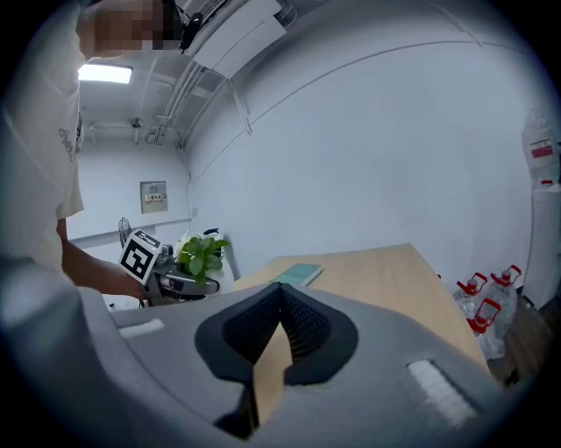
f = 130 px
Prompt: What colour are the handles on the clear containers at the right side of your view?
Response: The handles are red.

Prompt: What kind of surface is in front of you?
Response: A light wooden tabletop.

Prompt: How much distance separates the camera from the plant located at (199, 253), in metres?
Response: 0.214 m

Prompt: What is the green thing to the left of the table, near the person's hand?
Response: It's a leafy green plant.

